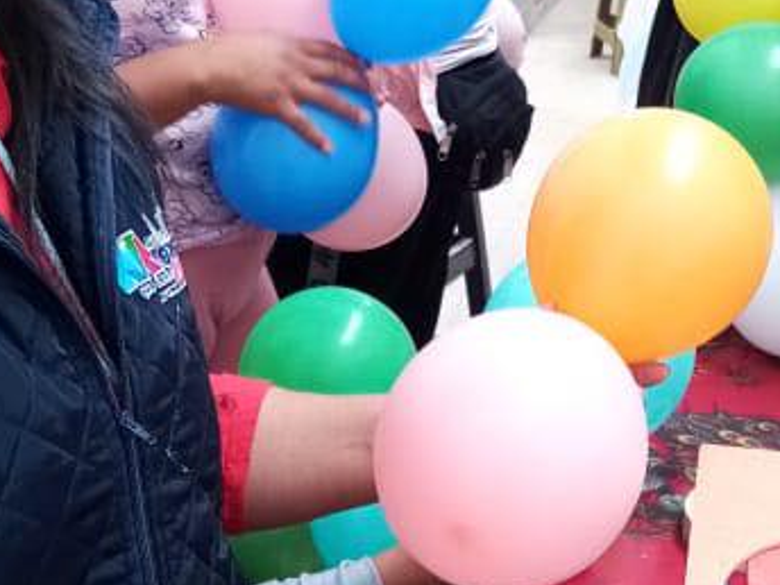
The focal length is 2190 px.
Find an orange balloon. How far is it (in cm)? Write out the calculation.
Pixel: (651, 232)
Opposite edges: (579, 314), (731, 137)
Apparent span = √((731 − 579)² + (314 − 137)²) = 233 px
True span ≈ 12.6 cm
Distance from the camera = focal length × true span ÷ apparent span = 2190 × 12.6 ÷ 233 = 118.4 cm
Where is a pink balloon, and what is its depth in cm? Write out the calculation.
Pixel: (511, 452)
Opposite edges: (438, 577), (586, 327)
Apparent span = √((586 − 438)² + (577 − 327)²) = 291 px
True span ≈ 14.0 cm
Distance from the camera = focal length × true span ÷ apparent span = 2190 × 14.0 ÷ 291 = 105.4 cm
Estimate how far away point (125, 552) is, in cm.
97.8
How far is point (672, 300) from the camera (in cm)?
117.1
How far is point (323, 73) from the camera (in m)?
1.526
